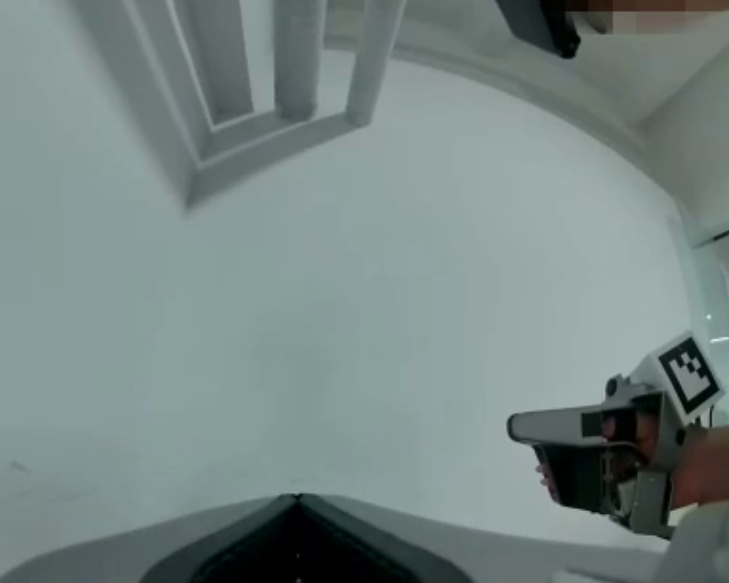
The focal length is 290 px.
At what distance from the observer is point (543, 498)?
685 mm

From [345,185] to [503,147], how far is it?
727mm

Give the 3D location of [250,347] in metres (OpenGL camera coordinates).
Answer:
(-0.286, -0.136, -0.672)

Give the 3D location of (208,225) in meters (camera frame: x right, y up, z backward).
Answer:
(-0.444, 0.210, -0.770)

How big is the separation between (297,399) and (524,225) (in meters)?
0.959

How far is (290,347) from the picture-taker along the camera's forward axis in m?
0.694

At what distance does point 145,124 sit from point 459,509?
1225 mm

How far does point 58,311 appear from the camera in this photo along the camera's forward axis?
0.292 m

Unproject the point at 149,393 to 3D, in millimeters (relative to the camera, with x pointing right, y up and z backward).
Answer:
(-548, -243, -568)

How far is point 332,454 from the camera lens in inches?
24.46

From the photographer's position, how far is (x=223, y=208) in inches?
31.50

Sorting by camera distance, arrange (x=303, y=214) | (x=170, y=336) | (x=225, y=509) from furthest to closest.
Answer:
(x=303, y=214) → (x=170, y=336) → (x=225, y=509)

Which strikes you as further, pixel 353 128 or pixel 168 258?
pixel 353 128

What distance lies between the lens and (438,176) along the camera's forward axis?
1003mm

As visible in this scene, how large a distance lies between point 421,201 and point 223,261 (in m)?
0.634

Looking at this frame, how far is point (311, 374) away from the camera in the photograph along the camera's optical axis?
0.682 meters

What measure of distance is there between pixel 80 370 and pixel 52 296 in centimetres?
14.8

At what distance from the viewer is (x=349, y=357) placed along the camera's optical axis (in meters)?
0.718

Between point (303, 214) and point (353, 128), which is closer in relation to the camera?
point (303, 214)

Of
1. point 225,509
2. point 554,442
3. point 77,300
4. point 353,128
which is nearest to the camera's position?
point 554,442

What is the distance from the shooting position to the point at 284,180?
87.4 cm

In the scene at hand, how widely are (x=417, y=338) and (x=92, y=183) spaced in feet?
2.630

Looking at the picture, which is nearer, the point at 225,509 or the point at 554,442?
the point at 554,442
